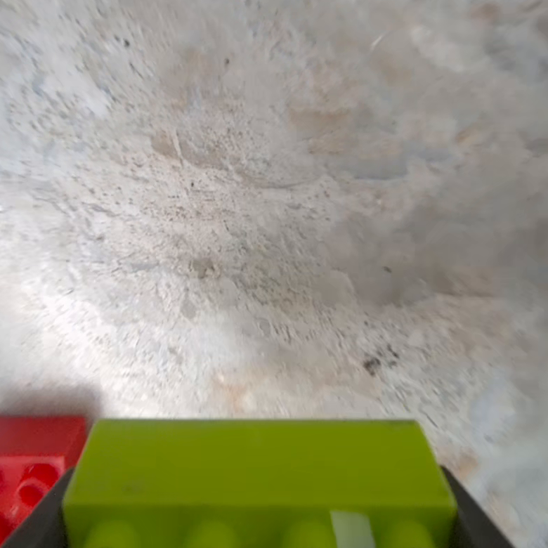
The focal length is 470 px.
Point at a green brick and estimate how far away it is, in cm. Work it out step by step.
Location: (219, 516)
Endpoints: (64, 517), (454, 517)
Apparent span = 454 − 64 = 390 px
Physical span ≈ 5.9 cm
Distance = focal length × physical span / apparent span = 470 × 5.9 / 390 = 7.1 cm
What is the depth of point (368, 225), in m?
0.137
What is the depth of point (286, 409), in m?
0.149
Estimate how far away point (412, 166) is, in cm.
13.4
